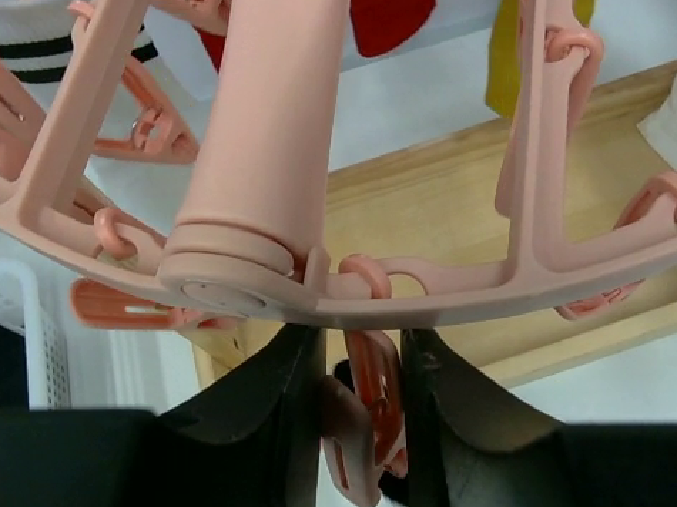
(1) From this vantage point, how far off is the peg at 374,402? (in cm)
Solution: 12.2 cm
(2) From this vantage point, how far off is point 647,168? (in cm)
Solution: 53.4 cm
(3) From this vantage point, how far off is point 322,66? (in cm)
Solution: 11.7 cm
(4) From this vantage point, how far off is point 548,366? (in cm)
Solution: 43.8 cm
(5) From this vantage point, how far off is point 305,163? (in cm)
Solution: 11.3 cm
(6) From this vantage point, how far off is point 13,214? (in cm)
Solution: 11.6 cm
